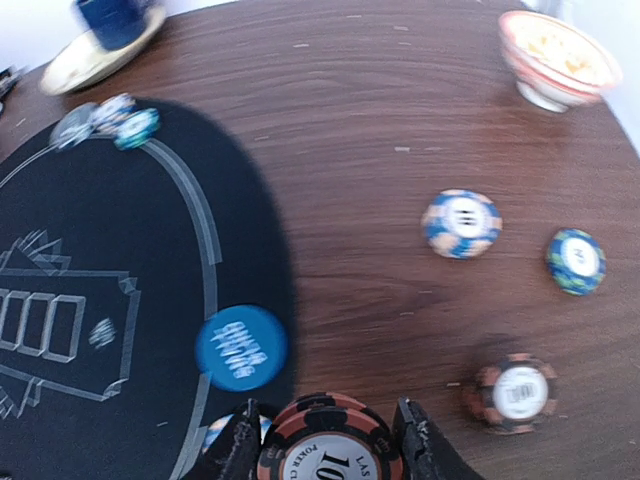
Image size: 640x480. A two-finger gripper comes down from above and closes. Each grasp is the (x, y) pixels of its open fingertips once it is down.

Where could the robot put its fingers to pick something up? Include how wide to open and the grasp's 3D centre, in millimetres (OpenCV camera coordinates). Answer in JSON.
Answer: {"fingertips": [[92, 149], [130, 89]], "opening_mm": 86, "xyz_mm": [-215, -121, 281]}

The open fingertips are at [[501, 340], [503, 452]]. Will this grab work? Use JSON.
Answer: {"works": true}

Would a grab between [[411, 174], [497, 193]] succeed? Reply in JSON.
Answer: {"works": false, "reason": "misses"}

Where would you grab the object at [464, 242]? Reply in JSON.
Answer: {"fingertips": [[414, 204], [501, 255]]}

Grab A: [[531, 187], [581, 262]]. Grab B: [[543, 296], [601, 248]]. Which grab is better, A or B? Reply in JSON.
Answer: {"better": "B", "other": "finger_hits_object"}

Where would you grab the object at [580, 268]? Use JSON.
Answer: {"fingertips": [[545, 226], [596, 305]]}

